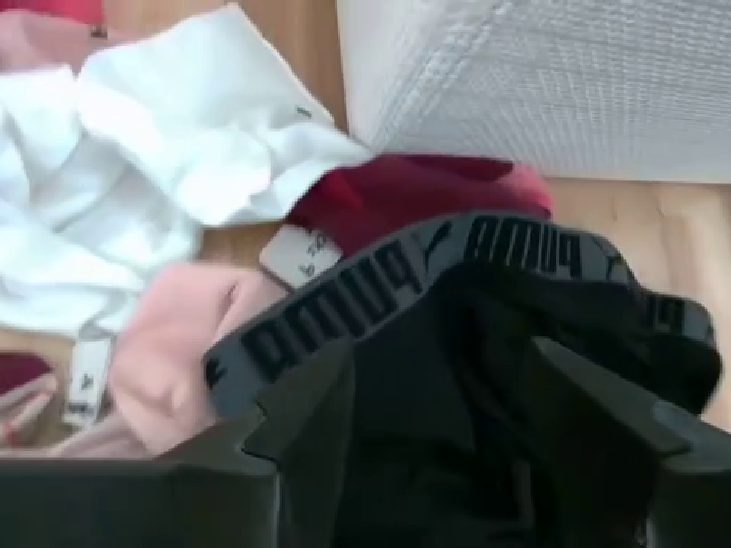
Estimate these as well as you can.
**Question:** How far do you have to raise or lower the gripper, in its own frame, to point straight at the pink garment at (23,40)?
(1) up 8 cm
(2) down 8 cm
**Answer:** 1

**Question:** Along the gripper's pointing direction, how far is the fingertip plane from the maroon garment at (369,198)?
(1) 33 cm
(2) 8 cm
(3) 4 cm
(4) 16 cm
**Answer:** 4

**Question:** Estimate how much forward motion is left before the fingertips draw level with the pink garment at (23,40).
(1) 4 cm
(2) 14 cm
(3) 7 cm
(4) 26 cm
**Answer:** 2

**Question:** Exercise: find the lateral displacement from the fingertips to the pink garment at (23,40).
(1) right 17 cm
(2) left 17 cm
**Answer:** 2

